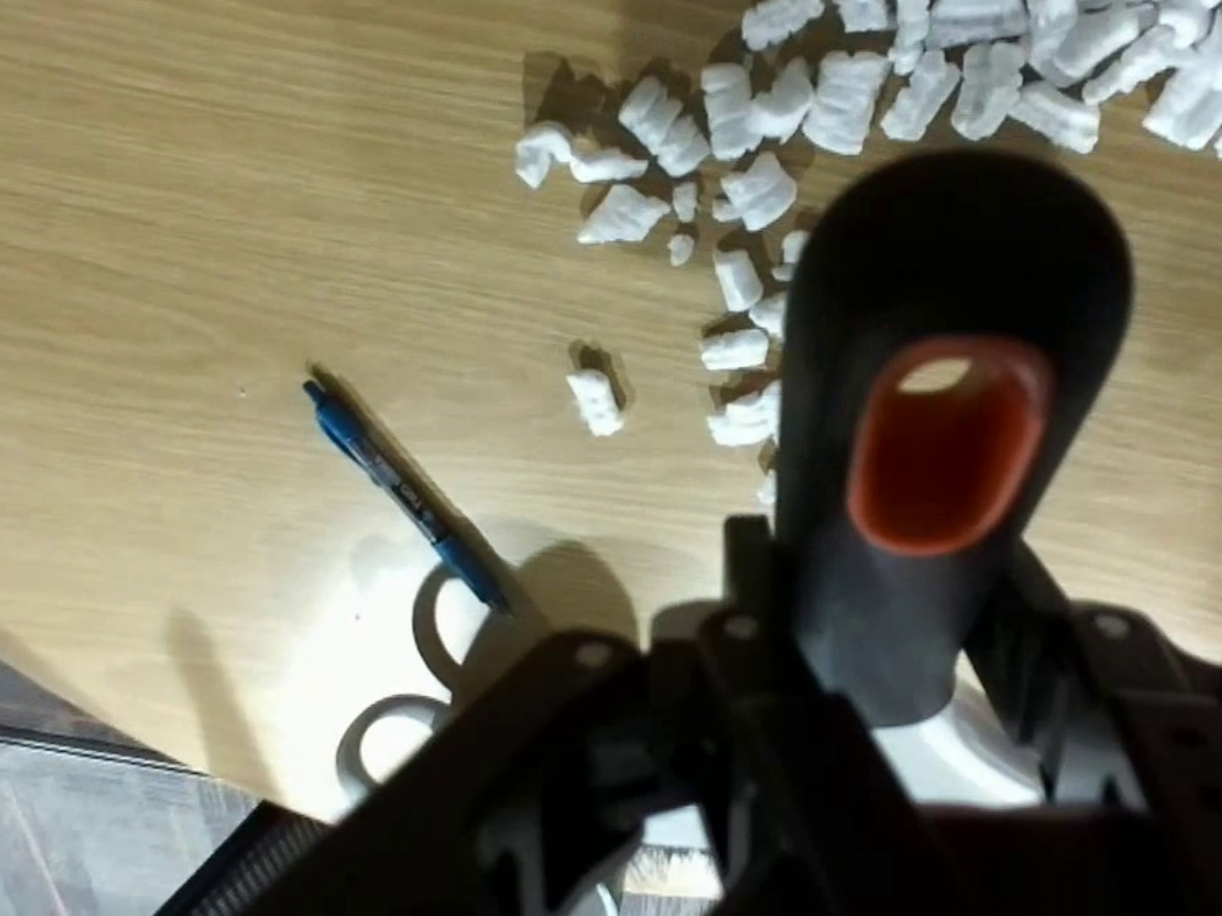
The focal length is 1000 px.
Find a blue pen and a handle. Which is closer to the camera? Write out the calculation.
Blue pen: pixel (342, 423), depth ~ 42.0 cm
Handle: pixel (961, 266), depth ~ 9.9 cm
Depths: 9.9 < 42.0
Answer: handle
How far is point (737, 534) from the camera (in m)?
0.16
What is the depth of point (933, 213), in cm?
9.9
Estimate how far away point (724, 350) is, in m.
0.38
